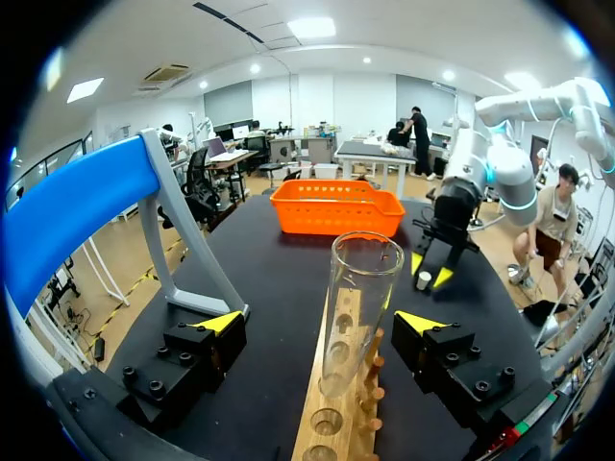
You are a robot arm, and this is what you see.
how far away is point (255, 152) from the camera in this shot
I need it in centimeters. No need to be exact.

211 cm.

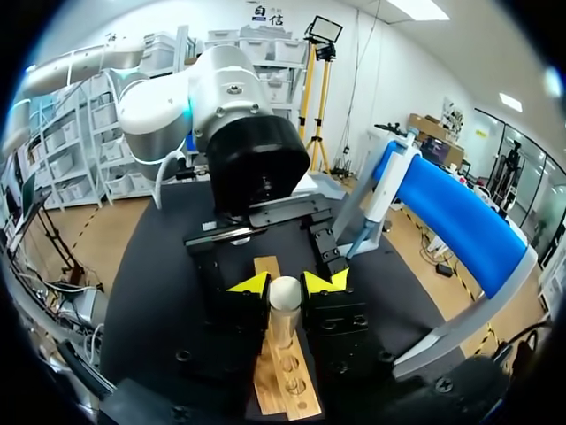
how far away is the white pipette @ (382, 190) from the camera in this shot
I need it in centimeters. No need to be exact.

23 cm.

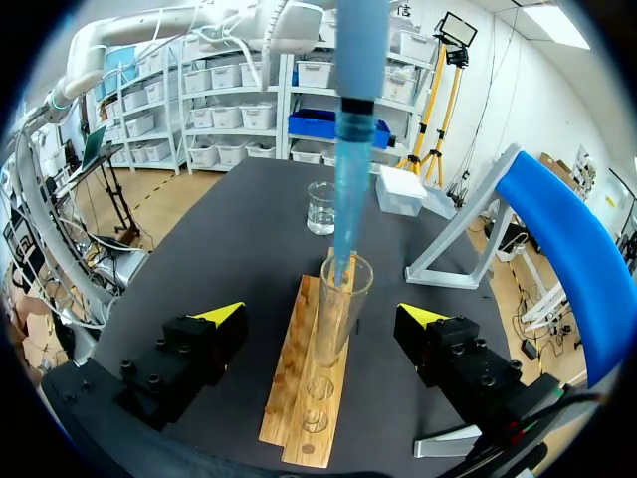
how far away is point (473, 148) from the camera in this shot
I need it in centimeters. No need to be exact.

183 cm.

